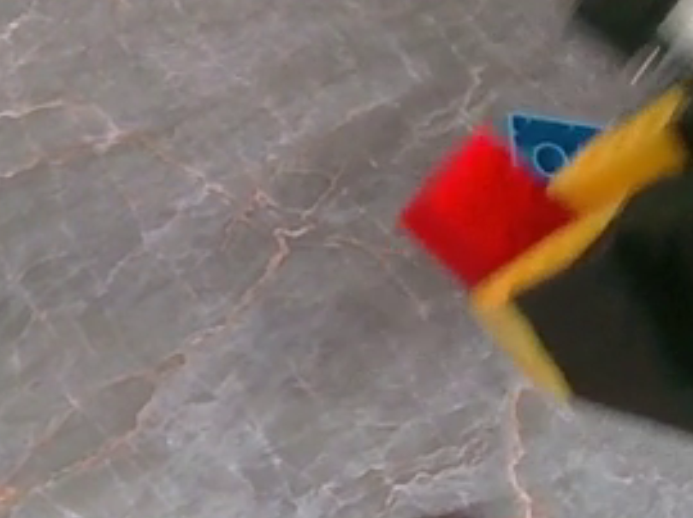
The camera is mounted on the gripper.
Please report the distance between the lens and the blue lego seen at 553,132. 36.0 centimetres
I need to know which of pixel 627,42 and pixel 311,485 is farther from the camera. pixel 311,485
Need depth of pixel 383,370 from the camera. 33.5 centimetres
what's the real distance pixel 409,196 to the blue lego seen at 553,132 5.4 centimetres
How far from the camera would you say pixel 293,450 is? 31.5 centimetres
